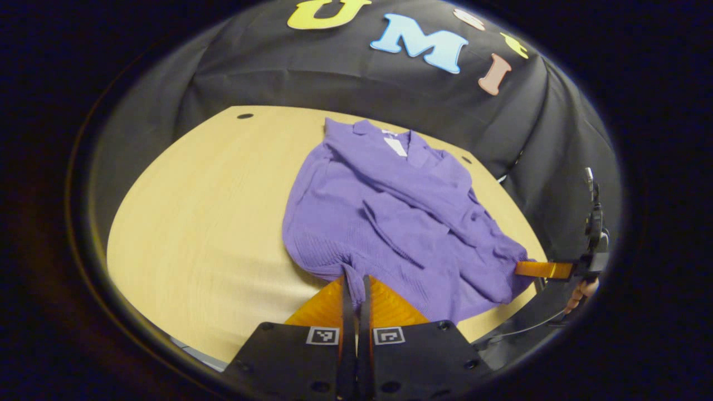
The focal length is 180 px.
- please estimate depth for the spot at column 345, row 96
Answer in cm.
= 59.1
- please estimate depth for the spot at column 463, row 315
Answer in cm.
= 15.7
- please estimate depth for the spot at column 274, row 329
Answer in cm.
= 6.1
